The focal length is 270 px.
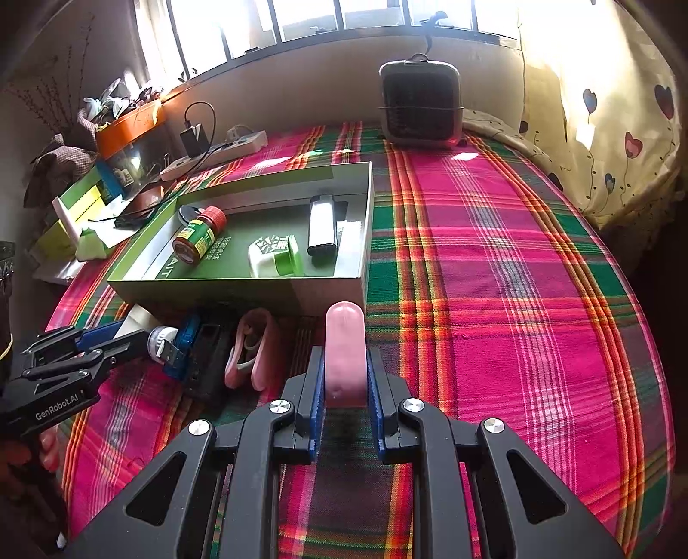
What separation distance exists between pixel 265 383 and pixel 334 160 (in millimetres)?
304

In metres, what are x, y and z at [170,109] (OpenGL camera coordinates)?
(-0.486, 0.506, -0.496)

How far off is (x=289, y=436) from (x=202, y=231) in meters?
0.207

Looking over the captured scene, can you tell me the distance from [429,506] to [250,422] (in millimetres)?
56

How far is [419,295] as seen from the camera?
0.164 meters

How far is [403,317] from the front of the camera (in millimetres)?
155

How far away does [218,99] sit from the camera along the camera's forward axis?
48.3 cm

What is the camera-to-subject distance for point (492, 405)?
0.110 meters

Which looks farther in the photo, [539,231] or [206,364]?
[539,231]

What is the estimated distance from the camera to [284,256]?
6.59 inches

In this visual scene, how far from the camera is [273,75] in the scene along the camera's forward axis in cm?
43.6

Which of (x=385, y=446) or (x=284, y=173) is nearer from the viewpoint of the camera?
(x=385, y=446)

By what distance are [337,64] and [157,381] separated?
1.987 ft

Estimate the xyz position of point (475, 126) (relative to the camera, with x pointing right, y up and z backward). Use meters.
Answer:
(0.239, 0.291, -0.365)

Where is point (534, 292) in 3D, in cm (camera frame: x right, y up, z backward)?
(13.4, -0.3, -14.9)

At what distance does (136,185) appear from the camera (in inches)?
20.18

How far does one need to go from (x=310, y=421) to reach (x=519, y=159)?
1.389 ft

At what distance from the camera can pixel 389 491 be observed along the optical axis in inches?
3.67

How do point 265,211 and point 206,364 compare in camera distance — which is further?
point 265,211

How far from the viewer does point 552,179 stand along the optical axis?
0.309 metres

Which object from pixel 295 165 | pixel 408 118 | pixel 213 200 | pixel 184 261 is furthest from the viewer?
pixel 295 165

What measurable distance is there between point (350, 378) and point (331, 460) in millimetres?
46

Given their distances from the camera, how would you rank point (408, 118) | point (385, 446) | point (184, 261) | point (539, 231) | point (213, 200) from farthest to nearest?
point (408, 118), point (213, 200), point (184, 261), point (539, 231), point (385, 446)
